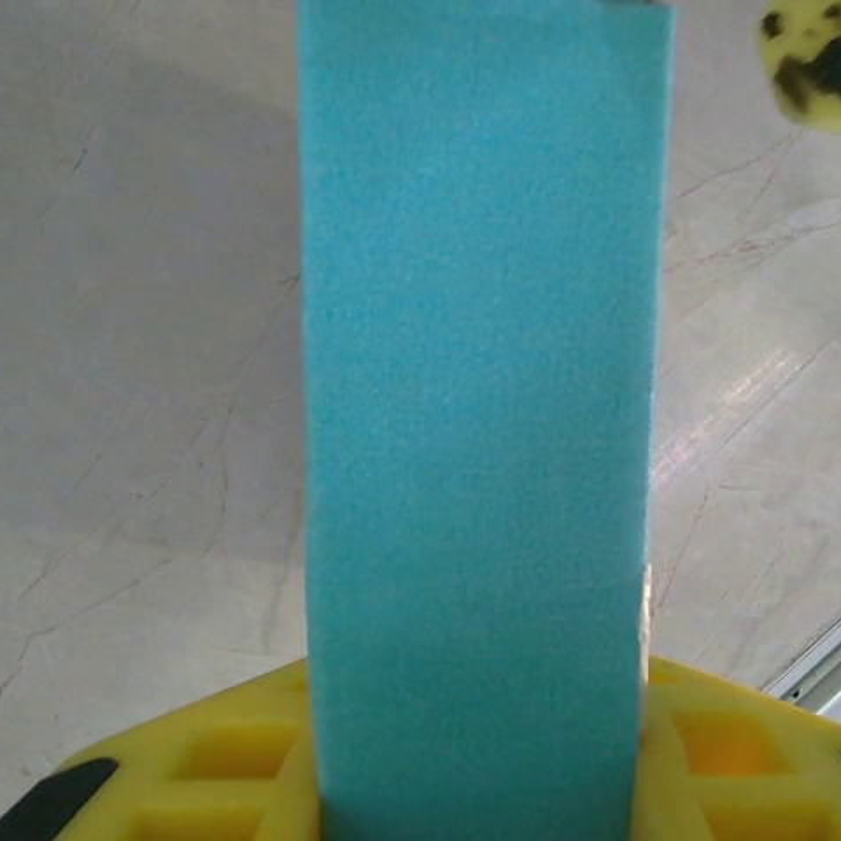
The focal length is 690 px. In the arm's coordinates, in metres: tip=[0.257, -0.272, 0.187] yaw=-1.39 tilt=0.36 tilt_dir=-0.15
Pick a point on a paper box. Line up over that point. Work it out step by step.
Paper box: pixel (480, 403)
Going straight down, the gripper lands at: (419, 464)
Offset right in the picture ≈ -0.004 m
Offset up in the picture ≈ 0.040 m
Picture right, in the arm's axes = (cos(yaw), sin(yaw)) = (cos(-1.39), sin(-1.39)) = (0.180, -0.984)
Picture up, in the arm's axes = (-sin(yaw), cos(yaw)) = (0.984, 0.180)
Move = offset right * picture right + offset up * picture up = -0.004 * (0.180, -0.984) + 0.040 * (0.984, 0.180) = (0.039, 0.011) m
New position = tip + move = (0.257, -0.272) + (0.039, 0.011) = (0.296, -0.261) m
Length of the move = sqrt(0.039^2 + 0.011^2) = 0.041 m
Lined up before moving (within 0.02 m)? 0.041 >= 0.02, so no
